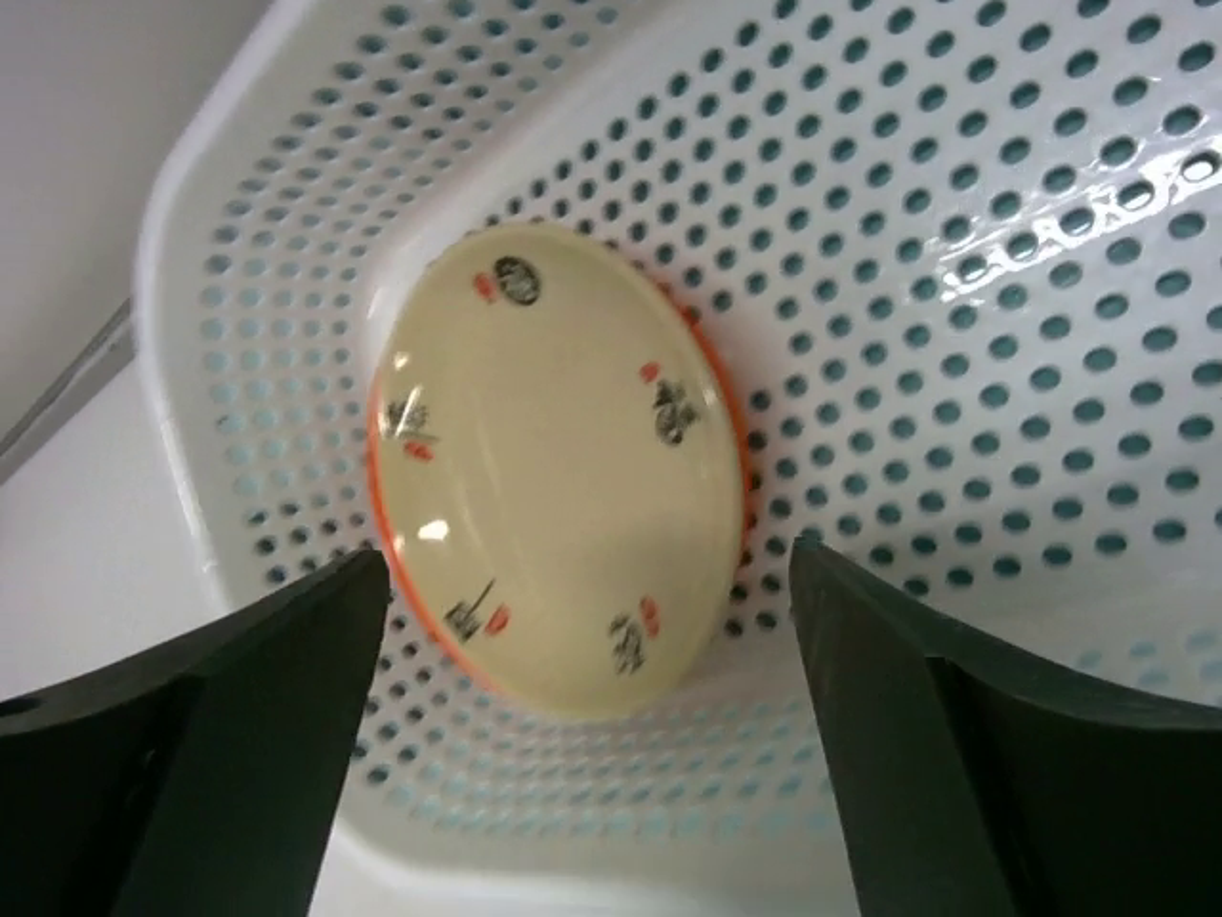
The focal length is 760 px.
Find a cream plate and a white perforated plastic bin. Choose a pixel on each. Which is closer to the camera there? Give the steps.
Cream plate: at (558, 457), depth ≈ 25.1 cm
White perforated plastic bin: at (936, 218), depth ≈ 19.0 cm
Depths: 19.0 < 25.1
Closer: white perforated plastic bin
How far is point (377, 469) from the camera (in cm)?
27.7
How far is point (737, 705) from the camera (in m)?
0.23
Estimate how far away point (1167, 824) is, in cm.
5.2
